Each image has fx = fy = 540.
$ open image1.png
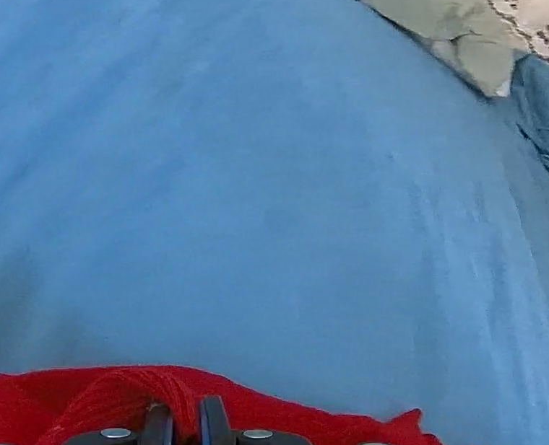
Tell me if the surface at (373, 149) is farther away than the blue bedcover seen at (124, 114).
yes
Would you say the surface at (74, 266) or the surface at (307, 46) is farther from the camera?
the surface at (307, 46)
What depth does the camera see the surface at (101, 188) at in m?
0.230 meters
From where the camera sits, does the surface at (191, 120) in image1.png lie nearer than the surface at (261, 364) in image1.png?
no
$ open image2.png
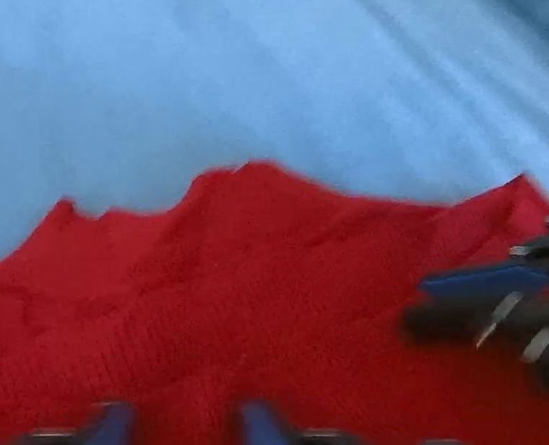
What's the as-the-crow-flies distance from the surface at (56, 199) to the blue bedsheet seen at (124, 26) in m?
0.134 meters
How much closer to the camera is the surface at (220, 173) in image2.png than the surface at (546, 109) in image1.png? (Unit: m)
0.829 meters
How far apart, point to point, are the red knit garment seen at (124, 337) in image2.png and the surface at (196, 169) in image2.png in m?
0.089 meters
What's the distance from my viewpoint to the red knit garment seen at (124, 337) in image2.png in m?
0.150 meters
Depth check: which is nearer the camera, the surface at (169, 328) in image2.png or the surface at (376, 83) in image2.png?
the surface at (169, 328) in image2.png
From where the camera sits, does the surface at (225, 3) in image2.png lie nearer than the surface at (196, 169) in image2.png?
no
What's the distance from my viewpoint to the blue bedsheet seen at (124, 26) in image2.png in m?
0.278 meters
